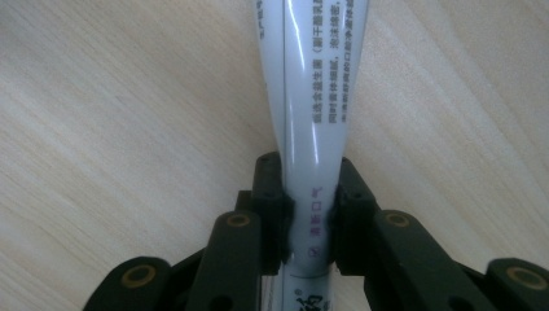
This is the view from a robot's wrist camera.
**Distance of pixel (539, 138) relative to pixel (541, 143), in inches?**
0.1 inches or so.

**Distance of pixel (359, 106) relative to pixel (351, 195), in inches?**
1.8 inches or so.

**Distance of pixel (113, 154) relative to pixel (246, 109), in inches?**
2.3 inches or so.

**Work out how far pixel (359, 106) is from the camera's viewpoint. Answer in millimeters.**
Estimated at 107 millimeters.

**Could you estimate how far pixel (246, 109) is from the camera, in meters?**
The depth is 0.108 meters.

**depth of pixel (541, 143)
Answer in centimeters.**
Approximately 10.9 centimeters.

